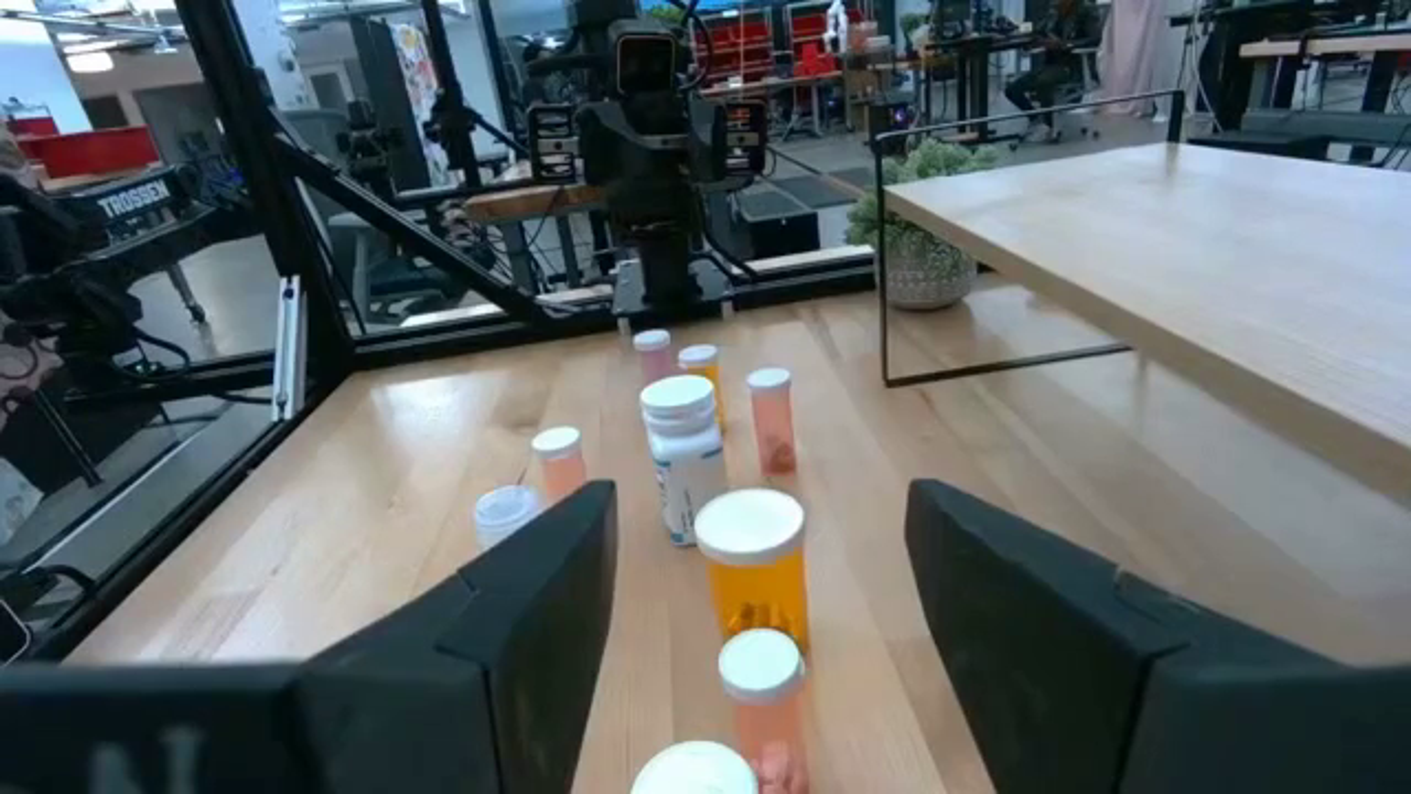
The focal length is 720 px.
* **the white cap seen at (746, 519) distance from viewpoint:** 293 millimeters
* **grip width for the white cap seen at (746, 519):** 43 millimeters
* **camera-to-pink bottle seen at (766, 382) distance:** 427 millimeters
